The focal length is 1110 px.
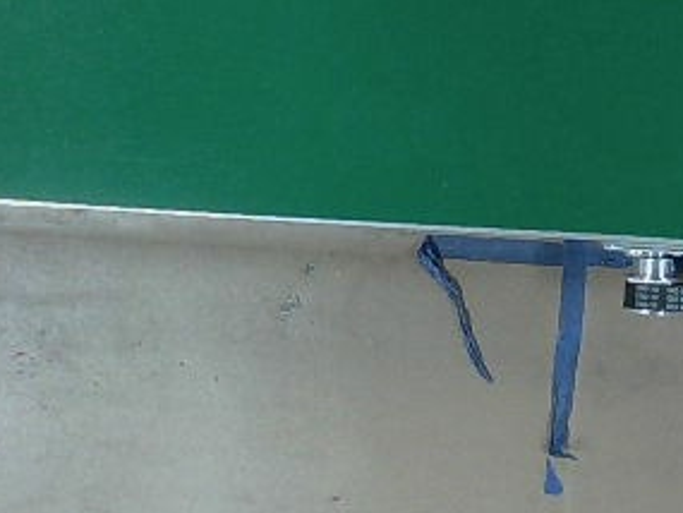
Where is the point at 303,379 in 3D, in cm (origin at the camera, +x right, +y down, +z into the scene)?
(-1.6, 5.3, 47.2)

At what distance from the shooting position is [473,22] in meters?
0.389

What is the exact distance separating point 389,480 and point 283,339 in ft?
0.247

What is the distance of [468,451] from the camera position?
0.466 meters

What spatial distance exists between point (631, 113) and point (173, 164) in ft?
0.533

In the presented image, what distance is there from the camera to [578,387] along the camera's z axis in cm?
46.0

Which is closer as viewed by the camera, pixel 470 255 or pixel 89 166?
pixel 89 166

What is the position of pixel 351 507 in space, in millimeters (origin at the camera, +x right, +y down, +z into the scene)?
(4, 107, 472)

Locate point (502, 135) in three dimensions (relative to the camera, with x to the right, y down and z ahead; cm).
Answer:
(5.7, -4.3, 38.9)

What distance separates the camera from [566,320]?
1.510 ft

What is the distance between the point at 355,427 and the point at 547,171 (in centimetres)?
14.8

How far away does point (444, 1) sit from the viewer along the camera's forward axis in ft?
1.279

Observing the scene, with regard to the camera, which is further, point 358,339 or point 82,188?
point 358,339

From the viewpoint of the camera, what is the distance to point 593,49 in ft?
1.265

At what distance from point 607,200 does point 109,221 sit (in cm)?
21.3

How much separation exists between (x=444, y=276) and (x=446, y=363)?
3.7cm

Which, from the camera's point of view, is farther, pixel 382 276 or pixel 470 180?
pixel 382 276

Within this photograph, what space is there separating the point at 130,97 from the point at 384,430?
6.84 inches

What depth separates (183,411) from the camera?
477mm

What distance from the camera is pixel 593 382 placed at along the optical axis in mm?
460

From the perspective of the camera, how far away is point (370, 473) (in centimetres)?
47.0
